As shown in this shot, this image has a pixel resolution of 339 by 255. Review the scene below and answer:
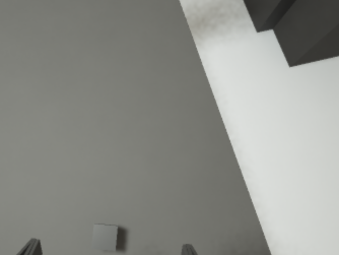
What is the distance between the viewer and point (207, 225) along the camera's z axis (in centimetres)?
28.9

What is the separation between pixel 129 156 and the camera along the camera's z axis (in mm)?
300

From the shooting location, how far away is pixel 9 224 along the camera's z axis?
238 millimetres

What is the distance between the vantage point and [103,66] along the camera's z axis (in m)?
0.340

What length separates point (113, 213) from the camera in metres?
0.269
